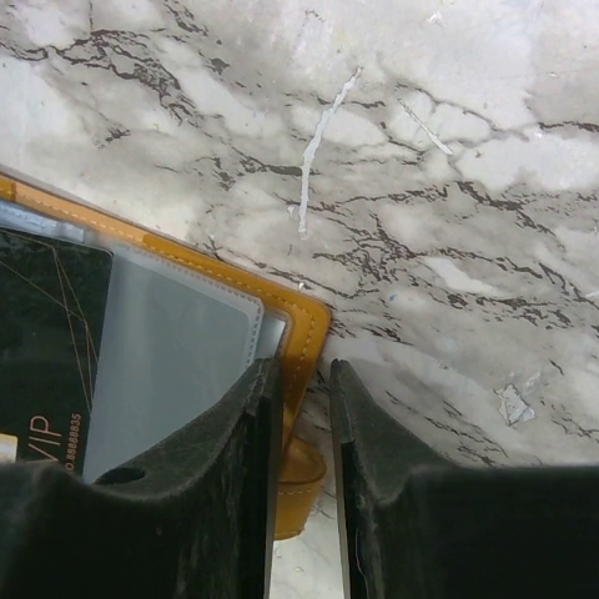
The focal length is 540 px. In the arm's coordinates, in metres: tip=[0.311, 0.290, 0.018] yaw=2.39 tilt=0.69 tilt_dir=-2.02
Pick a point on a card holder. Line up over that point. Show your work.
Card holder: pixel (282, 325)
Where the gripper would land: (306, 369)
Error right in the picture ≈ -0.007 m
Error up in the picture ≈ 0.012 m
Picture right, in the arm's axes = (cos(yaw), sin(yaw)) = (cos(2.39), sin(2.39)) = (-0.731, 0.683)
Picture up, in the arm's axes = (-sin(yaw), cos(yaw)) = (-0.683, -0.731)
Move = error right * picture right + error up * picture up = -0.007 * (-0.731, 0.683) + 0.012 * (-0.683, -0.731) = (-0.003, -0.014) m
Goal = tip + move = (0.311, 0.290) + (-0.003, -0.014) = (0.308, 0.276) m
Distance to move = sqrt((-0.003)^2 + (-0.014)^2) = 0.014 m
Lined up to begin with (within 0.02 m)? 0.014 < 0.02, so yes
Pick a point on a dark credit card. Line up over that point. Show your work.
Dark credit card: pixel (3, 383)
Where the gripper would land: (306, 369)
Error right in the picture ≈ -0.094 m
Error up in the picture ≈ -0.008 m
Picture right, in the arm's axes = (cos(yaw), sin(yaw)) = (cos(2.39), sin(2.39)) = (-0.731, 0.683)
Picture up, in the arm's axes = (-sin(yaw), cos(yaw)) = (-0.683, -0.731)
Move = error right * picture right + error up * picture up = -0.094 * (-0.731, 0.683) + (-0.008) * (-0.683, -0.731) = (0.074, -0.058) m
Goal = tip + move = (0.311, 0.290) + (0.074, -0.058) = (0.385, 0.232) m
Distance to move = sqrt(0.074^2 + (-0.058)^2) = 0.094 m
Lined up to begin with (within 0.02 m)? 0.094 >= 0.02, so no
